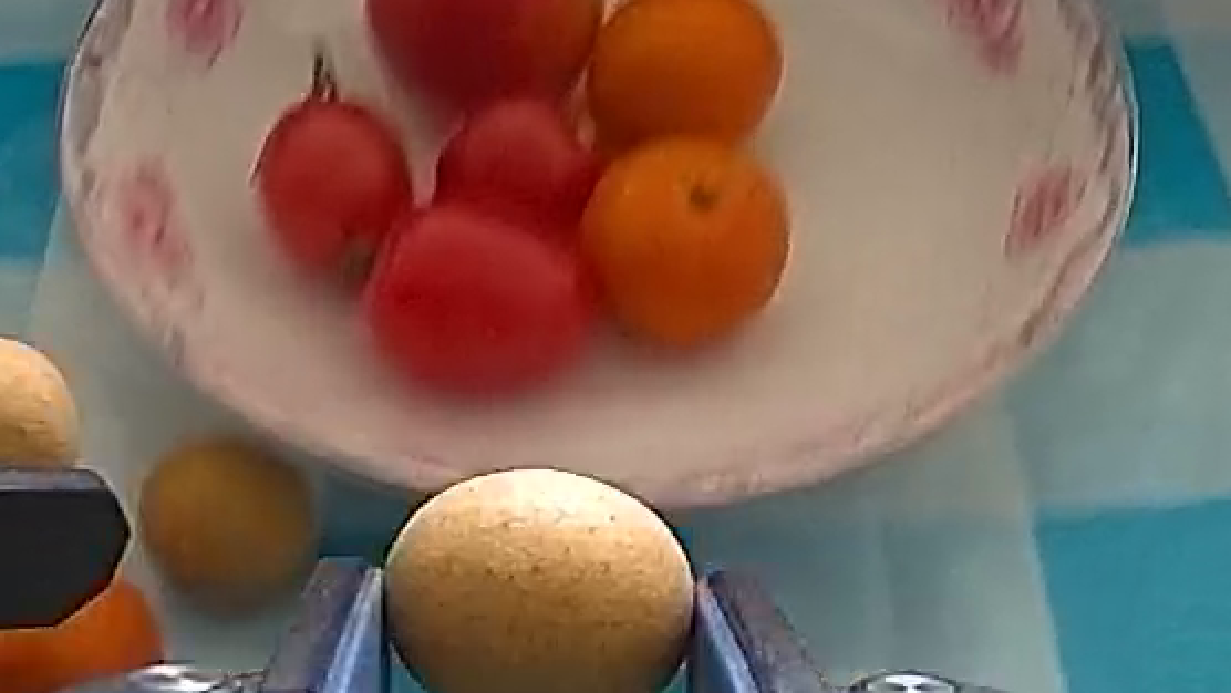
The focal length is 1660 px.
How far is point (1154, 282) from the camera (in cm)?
28.2
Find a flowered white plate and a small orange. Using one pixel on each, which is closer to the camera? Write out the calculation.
Flowered white plate: pixel (950, 138), depth: about 29.1 cm
Small orange: pixel (680, 229), depth: about 25.5 cm
Compare the depths: 25.5 < 29.1
Closer: small orange
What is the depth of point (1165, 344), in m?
0.272
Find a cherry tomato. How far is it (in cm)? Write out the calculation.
Location: (470, 297)
Opposite edges: (376, 267), (582, 347)
Span in pixels = sqrt((582 - 376)^2 + (347 - 267)^2) = 221 px
Physical span: about 3.3 cm
Distance from the camera = focal length * physical span / span in pixels = 1660 * 3.3 / 221 = 24.8 cm
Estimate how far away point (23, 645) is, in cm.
21.0
